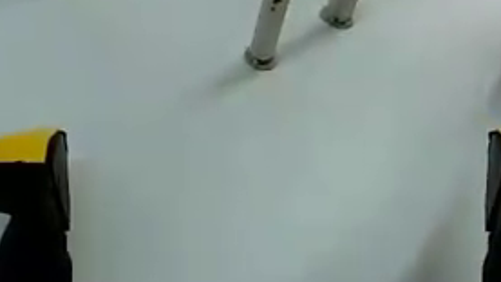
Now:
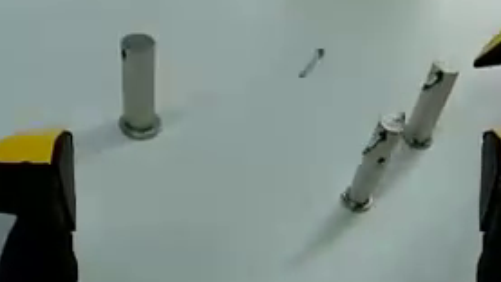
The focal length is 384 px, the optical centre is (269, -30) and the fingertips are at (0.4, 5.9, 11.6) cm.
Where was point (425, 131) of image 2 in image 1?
[346, 10]
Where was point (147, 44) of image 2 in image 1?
out of view
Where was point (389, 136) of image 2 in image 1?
out of view
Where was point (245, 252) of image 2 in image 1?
[136, 86]
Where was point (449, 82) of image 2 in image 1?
out of view
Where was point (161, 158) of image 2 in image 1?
[78, 8]
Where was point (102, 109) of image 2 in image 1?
out of view
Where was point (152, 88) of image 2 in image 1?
out of view
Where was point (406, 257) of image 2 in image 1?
[307, 118]
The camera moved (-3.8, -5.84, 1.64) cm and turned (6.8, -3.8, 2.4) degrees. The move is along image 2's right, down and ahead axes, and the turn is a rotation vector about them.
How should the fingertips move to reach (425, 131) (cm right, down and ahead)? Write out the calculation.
In image 1: (346, 10)
Lens distortion: too large to triangulate
Depth by eye ~ 23.5 cm
Right of the camera ~ 10.9 cm
Down from the camera ~ 11.2 cm
Offset = (right, down, depth) - fingertips = (10.9, 11.2, 23.5) - (0.4, 5.9, 11.6) = (10.5, 5.3, 11.9) cm
Between the fingers? no
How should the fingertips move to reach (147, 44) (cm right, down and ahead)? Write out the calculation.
In image 1: out of view, so can't triangulate
Depth by eye ~ 20.2 cm
Right of the camera ~ -6.8 cm
Down from the camera ~ 4.1 cm
Offset = (right, down, depth) - fingertips = (-6.8, 4.1, 20.2) - (0.4, 5.9, 11.6) = (-7.2, -1.8, 8.6) cm
Between the fingers? no
